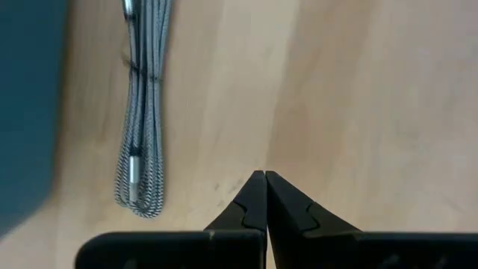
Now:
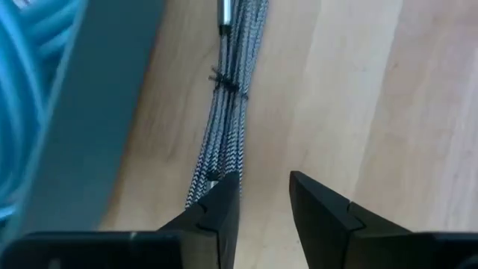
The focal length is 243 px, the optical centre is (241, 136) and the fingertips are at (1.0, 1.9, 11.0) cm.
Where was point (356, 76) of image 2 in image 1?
[261, 57]
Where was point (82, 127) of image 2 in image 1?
out of view
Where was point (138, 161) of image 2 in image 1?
[73, 141]
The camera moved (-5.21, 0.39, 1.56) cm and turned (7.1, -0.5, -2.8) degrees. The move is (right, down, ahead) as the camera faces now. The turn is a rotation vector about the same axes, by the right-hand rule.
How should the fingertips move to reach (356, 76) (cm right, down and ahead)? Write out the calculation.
Match in image 1: (261, 57)
Lens distortion: small
Corrected for the turn = (261, 57) rotated by (-7.1, 0.5, 2.8) degrees = (265, 90)
Parallax in x = 265 - 356 = -91 px
Pixels from centre = 265 - 241 = 24 px
Depth = (focal length * move right - pixels from centre * move ahead) / parallax = (243 * (-5.21) - 24 * 1.56) / (-91) = (-1266.03 - 37.44) / (-91) = -1303.47 / (-91) = 14.3 cm
Right of the camera = (x - centre x) * depth / focal length = (356 - 241) * 14.3 / 243 = 6.8 cm
Down from the camera = (y - centre y) * depth / focal length = (76 - 136) * 14.3 / 243 = -3.5 cm
Offset = (right, down, depth) - fingertips = (6.8, -3.5, 14.3) - (1.0, 1.9, 11.0) = (5.8, -5.4, 3.3) cm
Would the fingertips close on that exact spot? no
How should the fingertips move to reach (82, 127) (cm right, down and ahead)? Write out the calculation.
Match in image 1: out of view, so can't triangulate
Estimated depth: about 9.8 cm
Right of the camera = (x - centre x) * depth / focal length = (82 - 241) * 9.8 / 243 = -6.4 cm
Down from the camera = (y - centre y) * depth / focal length = (127 - 136) * 9.8 / 243 = -0.4 cm
Offset = (right, down, depth) - fingertips = (-6.4, -0.4, 9.8) - (1.0, 1.9, 11.0) = (-7.4, -2.3, -1.2) cm
Would the fingertips close on that exact spot? no
